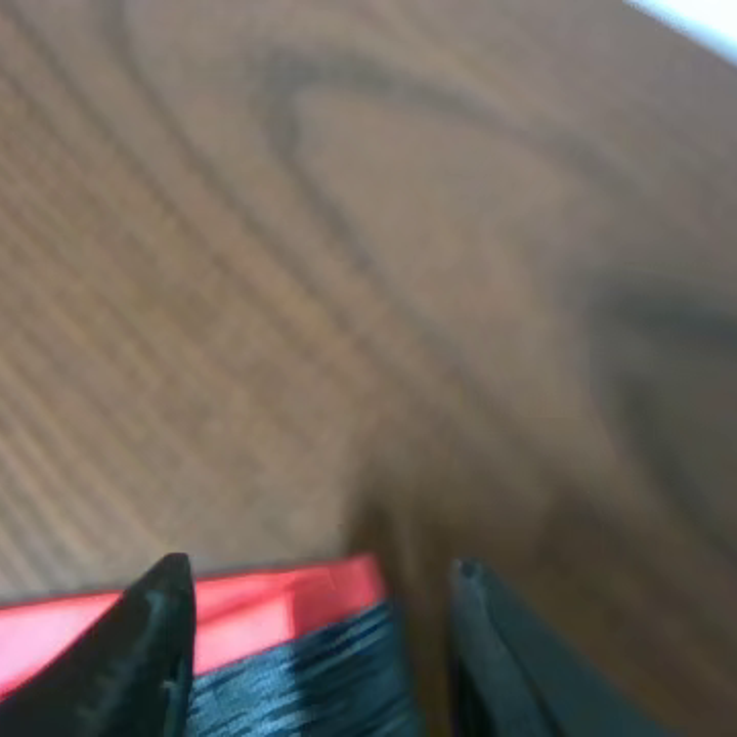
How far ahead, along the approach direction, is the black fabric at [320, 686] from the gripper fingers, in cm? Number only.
2.6
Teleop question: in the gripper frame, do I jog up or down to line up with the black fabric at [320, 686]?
down
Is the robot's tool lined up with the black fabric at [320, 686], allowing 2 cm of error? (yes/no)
no
